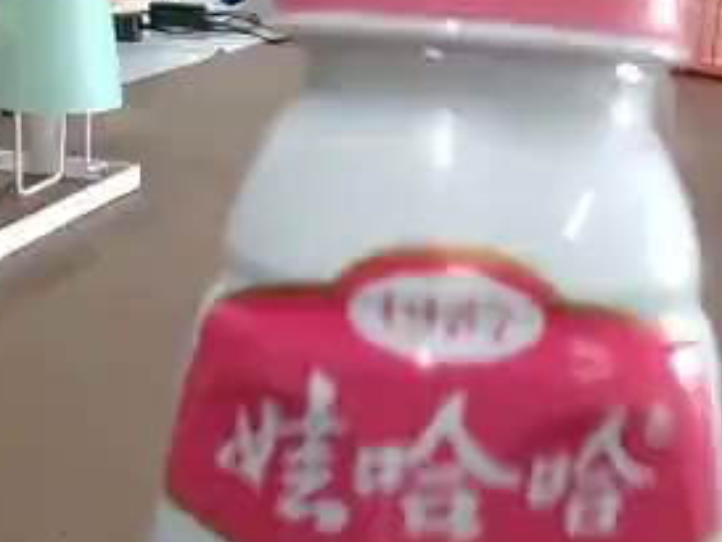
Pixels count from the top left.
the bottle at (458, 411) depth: 74mm
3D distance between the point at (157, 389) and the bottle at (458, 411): 370mm
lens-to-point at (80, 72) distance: 560mm
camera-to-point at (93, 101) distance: 568mm
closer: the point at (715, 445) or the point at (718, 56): the point at (715, 445)
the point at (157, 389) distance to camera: 432mm
